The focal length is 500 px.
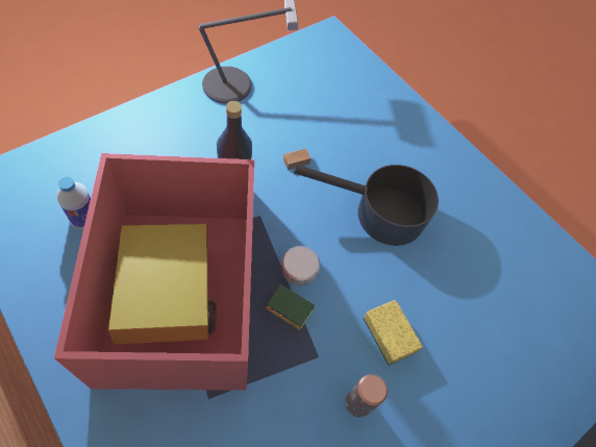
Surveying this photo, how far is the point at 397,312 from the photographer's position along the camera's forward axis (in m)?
1.060

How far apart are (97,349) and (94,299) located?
0.106m

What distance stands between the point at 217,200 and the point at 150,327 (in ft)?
1.086

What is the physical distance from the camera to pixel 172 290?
0.941 metres

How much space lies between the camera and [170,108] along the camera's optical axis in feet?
4.349

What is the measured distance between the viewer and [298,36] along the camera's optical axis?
1.517m

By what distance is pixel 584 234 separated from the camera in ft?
6.667

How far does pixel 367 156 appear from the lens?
1.310 m

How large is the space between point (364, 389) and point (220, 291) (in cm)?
37.6

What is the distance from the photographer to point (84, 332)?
0.879 metres

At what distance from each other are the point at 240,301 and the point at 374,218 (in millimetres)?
351

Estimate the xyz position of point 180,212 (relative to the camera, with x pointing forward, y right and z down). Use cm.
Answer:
(114.4, -27.0, -2.7)

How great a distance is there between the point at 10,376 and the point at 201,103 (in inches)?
31.78

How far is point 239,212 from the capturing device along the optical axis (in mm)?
1148

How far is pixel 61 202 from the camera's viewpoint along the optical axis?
3.393 ft

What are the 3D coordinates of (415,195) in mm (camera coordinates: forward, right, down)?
(1241, 290, -70)

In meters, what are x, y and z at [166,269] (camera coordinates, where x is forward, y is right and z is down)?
(0.967, -0.256, 0.089)
